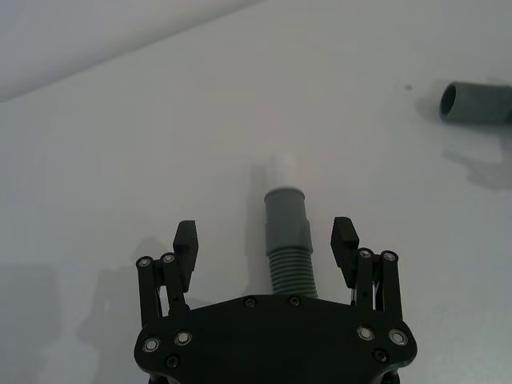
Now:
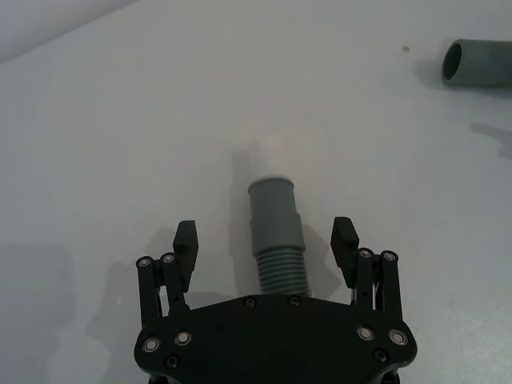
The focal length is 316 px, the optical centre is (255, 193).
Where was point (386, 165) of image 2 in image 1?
[388, 185]
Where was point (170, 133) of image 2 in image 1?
[197, 147]
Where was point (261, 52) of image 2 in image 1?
[280, 84]
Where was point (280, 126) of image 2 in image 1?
[294, 146]
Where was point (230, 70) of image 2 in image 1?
[253, 98]
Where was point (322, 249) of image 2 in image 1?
[327, 254]
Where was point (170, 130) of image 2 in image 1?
[197, 144]
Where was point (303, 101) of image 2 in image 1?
[315, 126]
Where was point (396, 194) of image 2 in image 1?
[396, 211]
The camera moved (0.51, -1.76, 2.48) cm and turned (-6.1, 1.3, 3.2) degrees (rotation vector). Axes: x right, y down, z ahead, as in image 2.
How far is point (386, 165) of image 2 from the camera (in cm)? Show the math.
Match in image 1: (388, 185)
Lens distortion: small
With the camera's turn undone = (388, 185) rotated by (6.1, -1.3, -3.2) degrees = (379, 144)
Parallax in y = 144 - 165 = -21 px
Pixels from centre = 144 - 193 = -49 px
Depth = (focal length * move down - pixels from centre * move ahead) / parallax = (316 * (-1.76) - (-49) * 2.48) / (-21) = (-556.16 - (-121.52)) / (-21) = -434.64 / (-21) = 20.7 cm
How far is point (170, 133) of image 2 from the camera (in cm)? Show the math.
Match in image 1: (197, 147)
Lens distortion: small
With the camera's turn undone = (197, 147) rotated by (6.1, -1.3, -3.2) degrees = (185, 115)
Parallax in y = 115 - 133 = -18 px
Pixels from centre = 115 - 193 = -78 px
Depth = (focal length * move down - pixels from centre * move ahead) / parallax = (316 * (-1.76) - (-78) * 2.48) / (-18) = (-556.16 - (-193.44)) / (-18) = -362.72 / (-18) = 20.2 cm
